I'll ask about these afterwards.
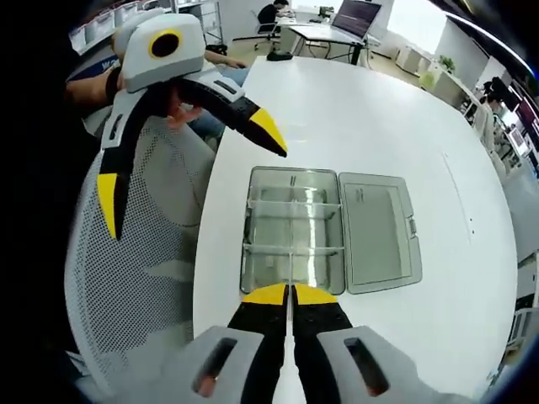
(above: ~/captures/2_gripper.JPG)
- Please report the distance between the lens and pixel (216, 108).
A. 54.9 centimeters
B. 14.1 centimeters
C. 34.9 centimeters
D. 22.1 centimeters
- B.
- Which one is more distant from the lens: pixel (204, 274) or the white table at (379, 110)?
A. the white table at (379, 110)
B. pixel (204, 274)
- A.
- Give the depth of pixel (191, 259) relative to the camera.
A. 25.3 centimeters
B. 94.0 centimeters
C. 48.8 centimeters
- A.
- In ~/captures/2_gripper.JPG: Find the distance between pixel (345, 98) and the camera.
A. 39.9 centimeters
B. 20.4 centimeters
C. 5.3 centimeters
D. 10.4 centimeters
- A.
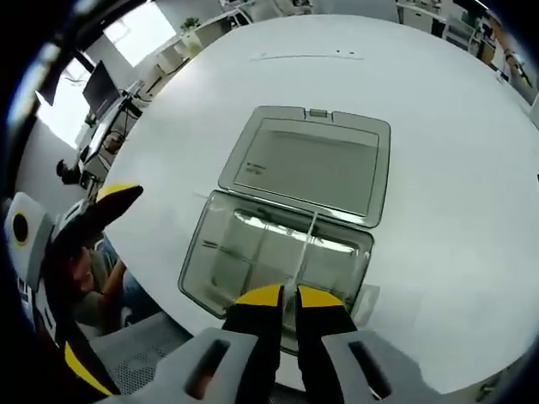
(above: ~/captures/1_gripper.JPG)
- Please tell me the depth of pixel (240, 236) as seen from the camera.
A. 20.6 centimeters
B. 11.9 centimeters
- A.
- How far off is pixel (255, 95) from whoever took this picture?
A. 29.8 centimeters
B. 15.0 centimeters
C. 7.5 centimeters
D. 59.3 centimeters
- A.
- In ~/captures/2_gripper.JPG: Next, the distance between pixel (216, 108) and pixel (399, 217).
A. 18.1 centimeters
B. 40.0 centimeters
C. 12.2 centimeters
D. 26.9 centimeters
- D.
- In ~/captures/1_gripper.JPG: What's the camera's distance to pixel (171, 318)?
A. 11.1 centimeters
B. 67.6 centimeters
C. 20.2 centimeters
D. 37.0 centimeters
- C.
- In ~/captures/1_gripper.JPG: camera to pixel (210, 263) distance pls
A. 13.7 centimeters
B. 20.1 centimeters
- B.
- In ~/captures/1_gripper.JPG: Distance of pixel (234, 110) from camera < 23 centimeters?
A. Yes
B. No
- B.
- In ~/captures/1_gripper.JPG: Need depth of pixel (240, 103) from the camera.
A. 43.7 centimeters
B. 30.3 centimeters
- B.
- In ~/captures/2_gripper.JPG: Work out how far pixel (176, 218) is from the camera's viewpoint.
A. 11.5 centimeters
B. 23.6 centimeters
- B.
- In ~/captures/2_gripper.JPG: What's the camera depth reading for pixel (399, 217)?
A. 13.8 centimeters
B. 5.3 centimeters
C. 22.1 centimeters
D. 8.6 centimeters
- C.
